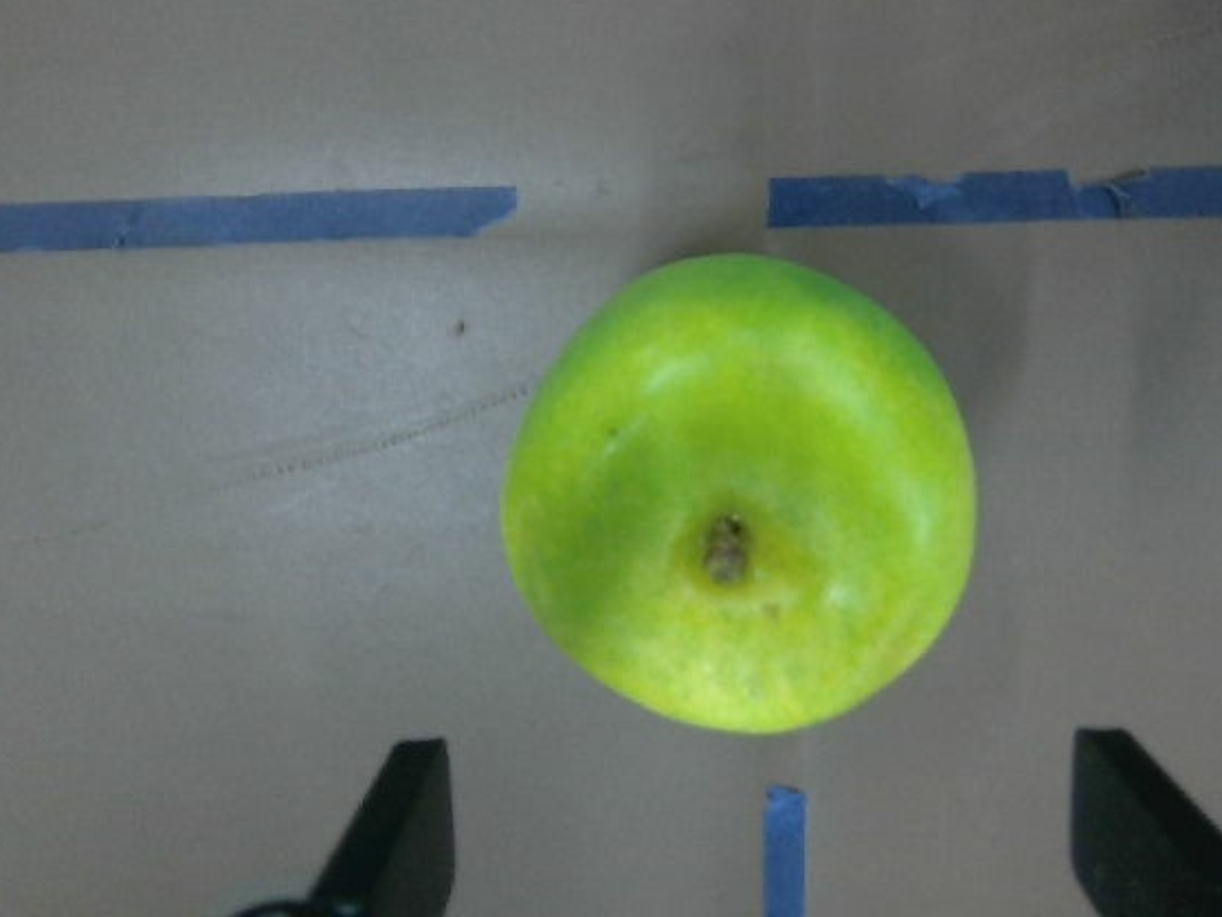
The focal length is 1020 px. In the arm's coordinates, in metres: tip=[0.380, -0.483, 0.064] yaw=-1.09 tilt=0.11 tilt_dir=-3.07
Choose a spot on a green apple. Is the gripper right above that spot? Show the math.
Green apple: at (741, 504)
Going straight down, the gripper lands at: (752, 724)
Offset right in the picture ≈ -0.001 m
Offset up in the picture ≈ 0.039 m
Picture right, in the arm's axes = (cos(yaw), sin(yaw)) = (cos(-1.09), sin(-1.09)) = (0.462, -0.887)
Picture up, in the arm's axes = (-sin(yaw), cos(yaw)) = (0.887, 0.462)
Move = offset right × picture right + offset up × picture up = -0.001 × (0.462, -0.887) + 0.039 × (0.887, 0.462) = (0.034, 0.019) m
Target = tip + move = (0.380, -0.483) + (0.034, 0.019) = (0.414, -0.464) m
Length of the move = √(0.034² + 0.019²) = 0.039 m
Lined up (within 0.02 m)? 0.039 ≥ 0.02, so no
